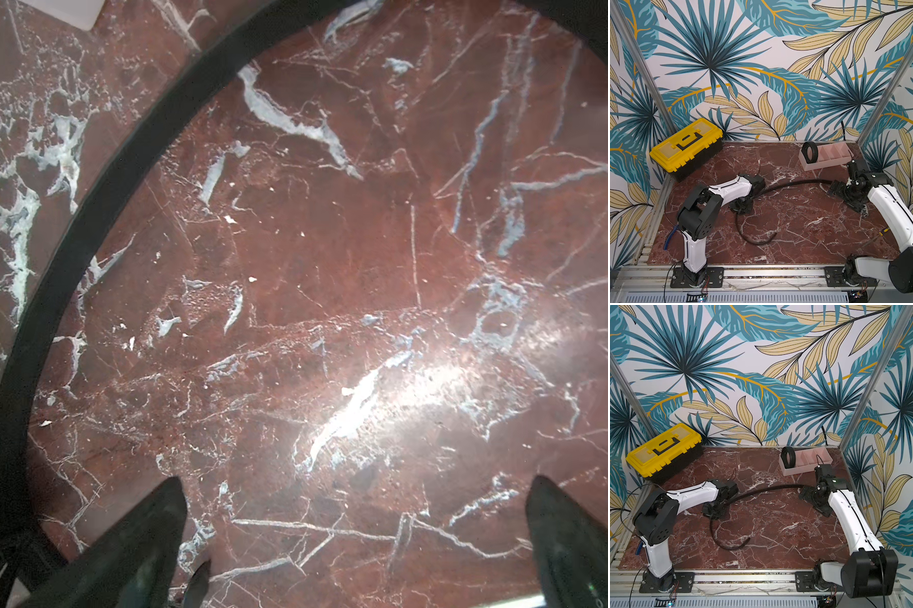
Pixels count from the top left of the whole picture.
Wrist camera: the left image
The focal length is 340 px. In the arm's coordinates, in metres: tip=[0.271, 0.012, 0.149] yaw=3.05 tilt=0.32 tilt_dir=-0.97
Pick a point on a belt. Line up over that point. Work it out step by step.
Belt: at (49, 295)
Going straight down, the gripper lands at: (399, 333)
Gap right in the image ~ -0.279 m
Gap up in the image ~ 0.013 m
Image right, in the arm's axes = (cos(yaw), sin(yaw)) = (cos(3.05), sin(3.05)) = (-0.996, 0.091)
Image up, in the arm's axes = (-sin(yaw), cos(yaw)) = (-0.091, -0.996)
Move = gap right * image right + gap up * image up = -0.279 * (-0.996, 0.091) + 0.013 * (-0.091, -0.996) = (0.277, -0.038) m
Target = tip + move = (0.271, 0.012) + (0.277, -0.038) = (0.548, -0.026) m
Length of the move = sqrt(0.277**2 + (-0.038)**2) = 0.280 m
Already lined up (within 0.02 m)? 0.280 >= 0.02, so no
